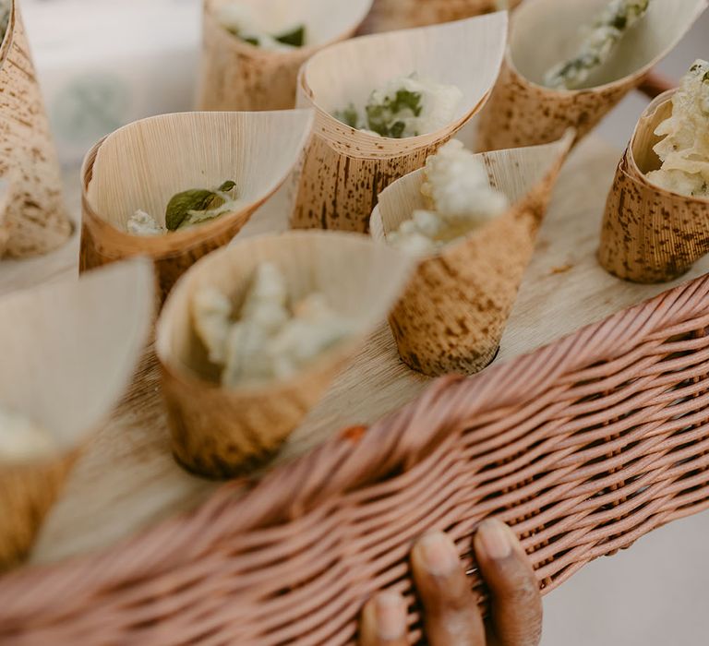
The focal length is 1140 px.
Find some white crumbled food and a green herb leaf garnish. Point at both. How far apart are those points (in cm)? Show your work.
White crumbled food: at (266, 330), depth ≈ 26.3 cm
Green herb leaf garnish: at (393, 113), depth ≈ 33.5 cm
Difference across the image ≈ 7.0 cm
Depth difference = 33.5 − 26.3 = 7.2 cm
Straight-line distance = √(difference across the image² + depth difference²) = √(7.0² + 7.2²) = 10.0 cm
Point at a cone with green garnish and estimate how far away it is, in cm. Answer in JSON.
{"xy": [184, 184], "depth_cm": 31.6}
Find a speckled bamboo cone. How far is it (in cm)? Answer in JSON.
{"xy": [274, 405], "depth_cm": 25.4}
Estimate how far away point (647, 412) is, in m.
0.315
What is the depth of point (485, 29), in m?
0.343
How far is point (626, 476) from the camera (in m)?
0.317
